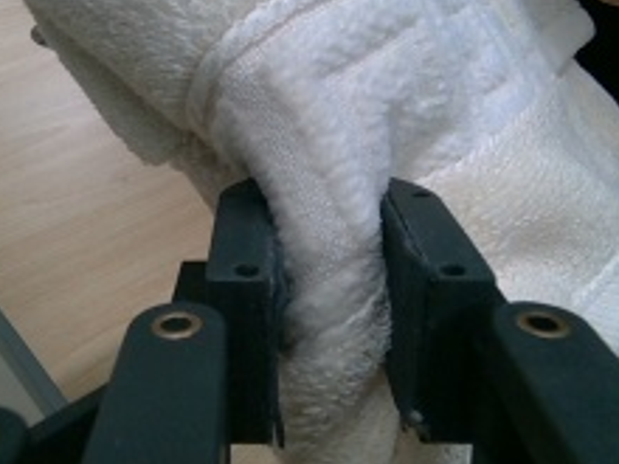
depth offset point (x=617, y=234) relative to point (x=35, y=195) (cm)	-19
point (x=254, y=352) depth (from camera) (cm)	8
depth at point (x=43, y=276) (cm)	31
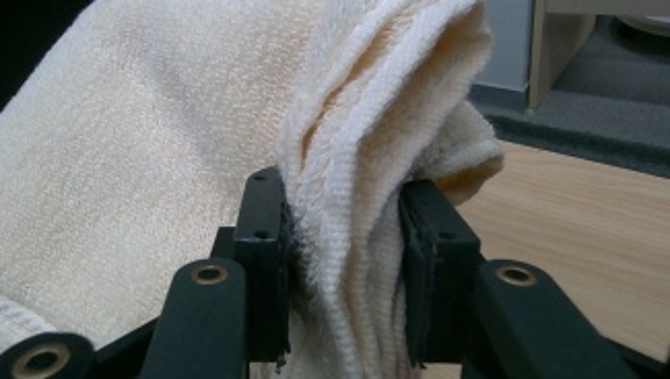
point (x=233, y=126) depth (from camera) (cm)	9
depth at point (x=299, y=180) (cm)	8
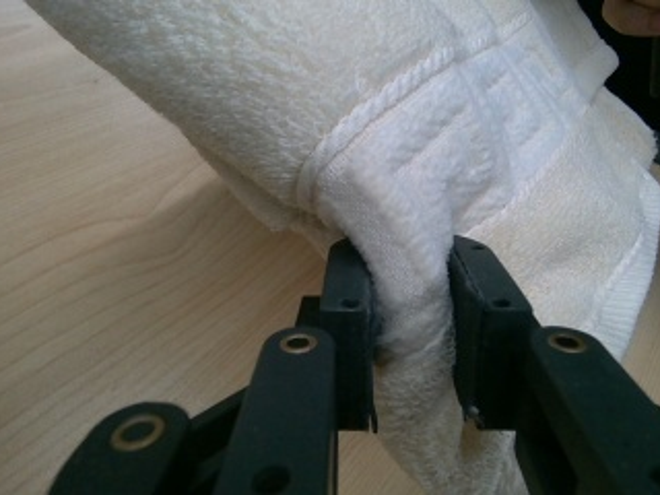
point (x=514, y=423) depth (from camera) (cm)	8
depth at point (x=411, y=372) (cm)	9
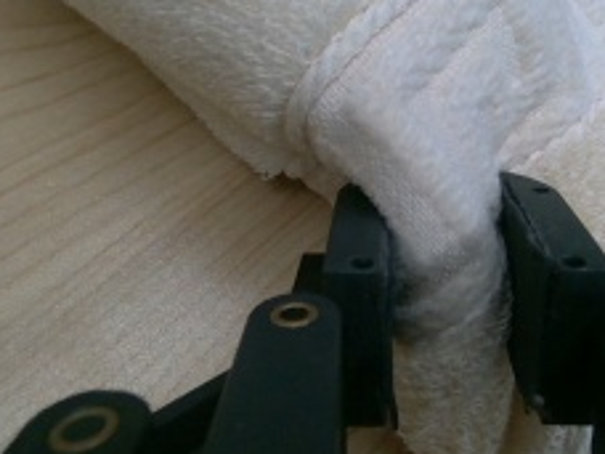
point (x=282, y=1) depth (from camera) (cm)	9
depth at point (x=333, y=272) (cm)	7
